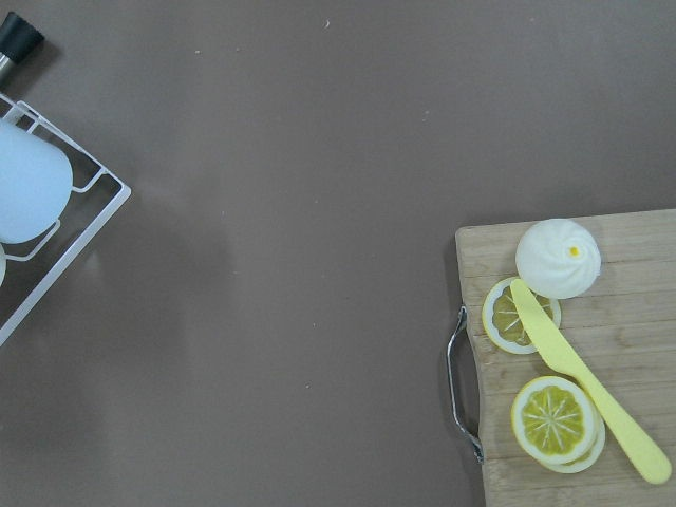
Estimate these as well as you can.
Identify the one closer to the camera: the spot at pixel column 236, row 476 or the spot at pixel column 296, row 59.
spot at pixel column 236, row 476

Quick check: how far is the spot at pixel column 164, row 489 from the spot at pixel column 320, row 93 in centimetres? Round it. Just the number.
35

What's the range from the camera to the spot at pixel column 151, row 80 in centimetres? Round it. Just the number.
44

i need the depth for the spot at pixel column 164, row 489
(in centimetres) Round it. Just the number.
38

20cm: is the spot at pixel column 196, row 396 farther than that from the camera? Answer yes or no.
yes

distance camera the spot at pixel column 367, row 42
(in centimetres) Round it. Just the number.
44

